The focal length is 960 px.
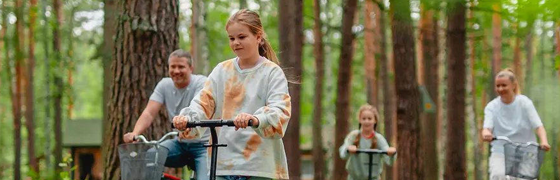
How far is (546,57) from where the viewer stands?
227 feet

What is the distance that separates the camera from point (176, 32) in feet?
31.6

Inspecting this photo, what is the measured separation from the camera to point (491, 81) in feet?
146

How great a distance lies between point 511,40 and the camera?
5599 centimetres

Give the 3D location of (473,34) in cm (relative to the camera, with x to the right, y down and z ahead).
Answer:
(719, -205, 3591)

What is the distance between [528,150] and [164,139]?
3940mm

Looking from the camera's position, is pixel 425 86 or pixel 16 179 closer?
pixel 425 86

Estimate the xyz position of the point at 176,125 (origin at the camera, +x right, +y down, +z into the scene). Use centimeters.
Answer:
(-54, 19, 498)

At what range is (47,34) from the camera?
4153cm

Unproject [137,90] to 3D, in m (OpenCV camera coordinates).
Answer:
(-1.41, 0.00, 9.45)

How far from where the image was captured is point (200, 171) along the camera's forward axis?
7582 millimetres

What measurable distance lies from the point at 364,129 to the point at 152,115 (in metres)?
3.79

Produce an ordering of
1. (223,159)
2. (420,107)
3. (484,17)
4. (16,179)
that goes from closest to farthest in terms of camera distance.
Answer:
(223,159)
(420,107)
(484,17)
(16,179)

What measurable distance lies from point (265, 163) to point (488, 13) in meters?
16.2

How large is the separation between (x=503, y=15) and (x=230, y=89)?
1278 cm

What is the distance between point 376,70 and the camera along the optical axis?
38.2 meters

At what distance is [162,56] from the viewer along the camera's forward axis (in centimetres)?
955

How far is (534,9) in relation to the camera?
1366 cm

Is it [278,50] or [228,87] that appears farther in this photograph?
[278,50]

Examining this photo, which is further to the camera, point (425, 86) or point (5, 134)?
point (5, 134)

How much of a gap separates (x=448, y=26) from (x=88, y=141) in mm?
27959

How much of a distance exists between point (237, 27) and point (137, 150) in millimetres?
1805

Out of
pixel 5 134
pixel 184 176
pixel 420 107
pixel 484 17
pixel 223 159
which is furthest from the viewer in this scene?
pixel 5 134
